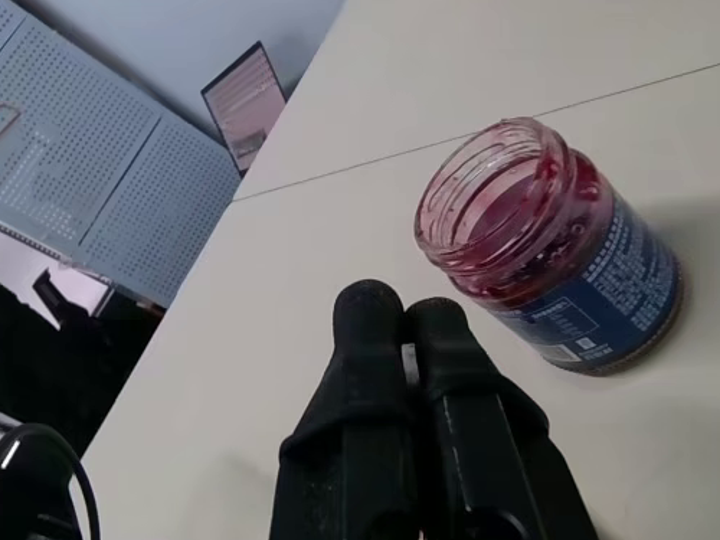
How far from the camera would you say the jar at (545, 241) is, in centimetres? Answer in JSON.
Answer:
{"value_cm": 16.0}
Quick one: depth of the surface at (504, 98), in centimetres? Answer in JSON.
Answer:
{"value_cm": 35.3}
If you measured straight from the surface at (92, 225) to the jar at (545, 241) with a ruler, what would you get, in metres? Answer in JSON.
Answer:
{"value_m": 1.449}
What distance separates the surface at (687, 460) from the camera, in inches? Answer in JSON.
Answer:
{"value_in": 6.5}
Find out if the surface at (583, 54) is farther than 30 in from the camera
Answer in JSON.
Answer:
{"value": false}
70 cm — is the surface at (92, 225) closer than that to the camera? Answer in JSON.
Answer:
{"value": false}
